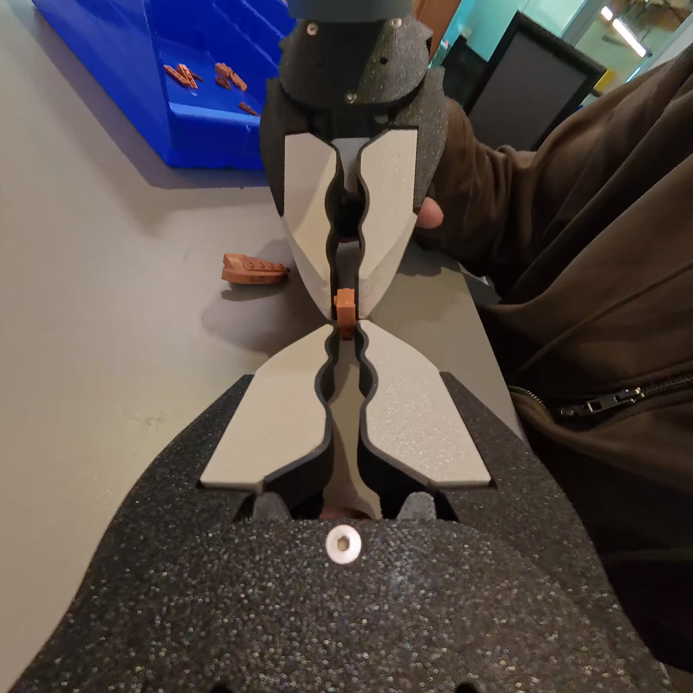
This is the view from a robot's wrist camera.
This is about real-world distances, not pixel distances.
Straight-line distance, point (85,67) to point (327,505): 0.437 m.
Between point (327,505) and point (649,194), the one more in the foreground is point (327,505).
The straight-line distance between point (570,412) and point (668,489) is 0.076 m.
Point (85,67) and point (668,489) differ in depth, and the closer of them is point (668,489).
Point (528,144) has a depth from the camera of 0.779 m.
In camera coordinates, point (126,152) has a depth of 0.235 m.
